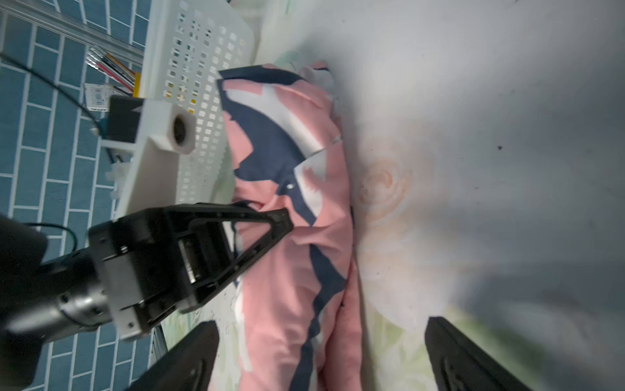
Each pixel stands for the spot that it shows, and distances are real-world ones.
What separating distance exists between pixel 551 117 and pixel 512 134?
13 mm

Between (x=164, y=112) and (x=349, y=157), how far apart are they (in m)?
0.135

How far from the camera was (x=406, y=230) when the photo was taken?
0.128 metres

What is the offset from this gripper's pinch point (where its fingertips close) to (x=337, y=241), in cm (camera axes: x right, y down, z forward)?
(1.5, -2.6, 4.3)

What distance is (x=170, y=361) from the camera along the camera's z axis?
0.070 metres

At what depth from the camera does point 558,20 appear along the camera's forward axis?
0.090m

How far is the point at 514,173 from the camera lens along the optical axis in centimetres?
9.5

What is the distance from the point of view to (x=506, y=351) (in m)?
0.091

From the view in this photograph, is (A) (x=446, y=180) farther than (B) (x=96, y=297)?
No

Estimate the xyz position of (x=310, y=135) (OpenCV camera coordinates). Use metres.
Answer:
(-0.002, -0.038, 0.141)

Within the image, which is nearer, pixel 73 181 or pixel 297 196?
pixel 297 196

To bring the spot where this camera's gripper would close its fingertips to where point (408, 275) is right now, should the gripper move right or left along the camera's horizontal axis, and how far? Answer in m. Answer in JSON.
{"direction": "right", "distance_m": 0.053}

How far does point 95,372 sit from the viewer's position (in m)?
0.581

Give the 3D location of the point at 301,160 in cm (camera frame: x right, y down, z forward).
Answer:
(-0.7, -2.3, 14.2)

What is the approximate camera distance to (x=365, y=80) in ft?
0.529

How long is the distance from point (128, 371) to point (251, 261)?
80.1cm

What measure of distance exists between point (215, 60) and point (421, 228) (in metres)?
0.296

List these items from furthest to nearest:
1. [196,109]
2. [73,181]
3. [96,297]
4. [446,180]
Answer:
[73,181] → [196,109] → [96,297] → [446,180]

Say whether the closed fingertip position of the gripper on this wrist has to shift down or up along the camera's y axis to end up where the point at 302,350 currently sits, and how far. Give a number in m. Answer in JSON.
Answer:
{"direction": "down", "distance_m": 0.032}

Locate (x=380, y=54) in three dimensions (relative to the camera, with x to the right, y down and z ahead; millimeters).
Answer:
(47, -94, 153)

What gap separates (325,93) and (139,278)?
0.157 metres

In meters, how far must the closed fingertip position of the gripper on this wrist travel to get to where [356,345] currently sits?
0.058

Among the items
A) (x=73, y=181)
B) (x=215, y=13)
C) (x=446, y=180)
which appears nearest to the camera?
(x=446, y=180)

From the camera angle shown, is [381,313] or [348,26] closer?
[381,313]

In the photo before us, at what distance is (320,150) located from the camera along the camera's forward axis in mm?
140

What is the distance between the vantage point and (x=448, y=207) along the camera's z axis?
113 millimetres

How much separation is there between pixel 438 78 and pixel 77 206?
2.527 ft
